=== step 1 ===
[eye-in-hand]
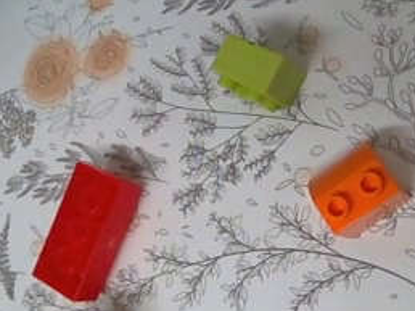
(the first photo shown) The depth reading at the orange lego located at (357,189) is 249 mm.
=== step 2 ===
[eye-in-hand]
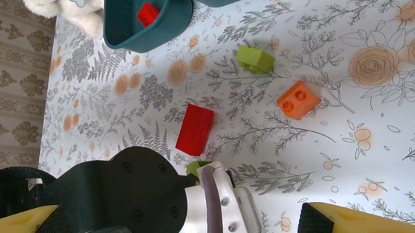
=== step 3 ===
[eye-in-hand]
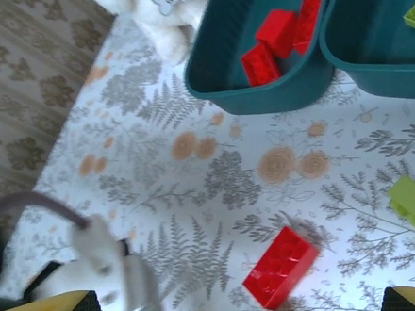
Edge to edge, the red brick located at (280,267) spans 37 mm.
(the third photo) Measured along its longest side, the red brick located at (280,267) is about 64 mm.
